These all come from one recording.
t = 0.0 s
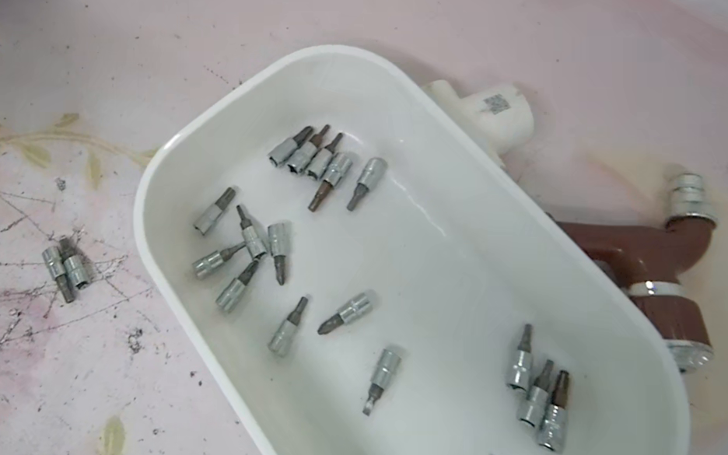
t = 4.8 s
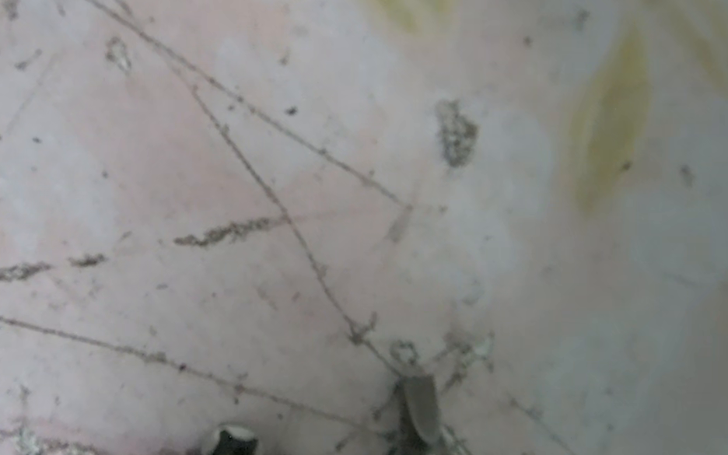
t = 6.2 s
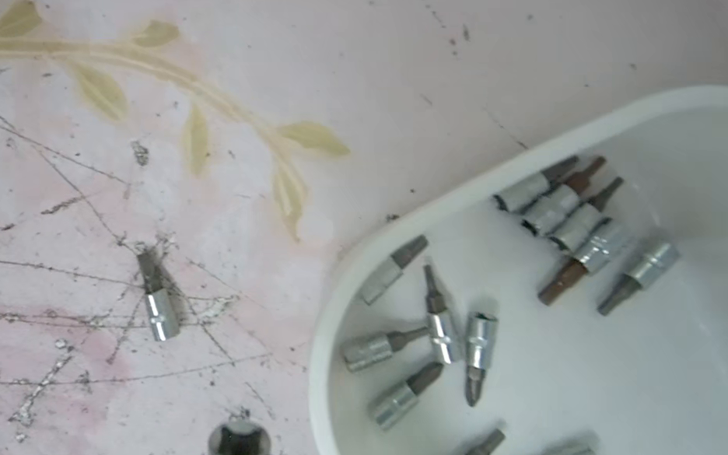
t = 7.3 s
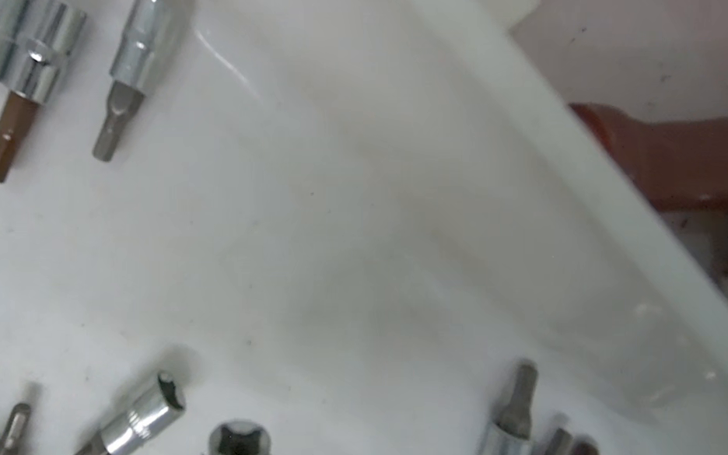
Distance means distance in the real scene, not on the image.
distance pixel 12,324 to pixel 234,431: 6 cm.
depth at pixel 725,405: 8 cm.
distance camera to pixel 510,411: 14 cm.
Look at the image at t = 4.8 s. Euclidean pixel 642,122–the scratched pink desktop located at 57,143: 9 cm.
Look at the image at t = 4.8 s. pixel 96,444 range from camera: 9 cm.
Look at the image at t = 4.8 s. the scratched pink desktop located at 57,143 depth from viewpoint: 7 cm.
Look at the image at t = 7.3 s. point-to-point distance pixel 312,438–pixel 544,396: 6 cm.
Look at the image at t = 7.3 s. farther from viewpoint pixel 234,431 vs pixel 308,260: Pixel 308,260.
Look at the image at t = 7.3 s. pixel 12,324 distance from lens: 11 cm.
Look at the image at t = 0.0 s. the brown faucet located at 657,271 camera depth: 32 cm.
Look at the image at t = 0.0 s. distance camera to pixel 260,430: 23 cm.
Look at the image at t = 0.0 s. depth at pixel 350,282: 31 cm.
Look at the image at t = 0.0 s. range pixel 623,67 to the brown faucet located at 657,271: 14 cm.
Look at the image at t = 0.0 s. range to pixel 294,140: 33 cm.
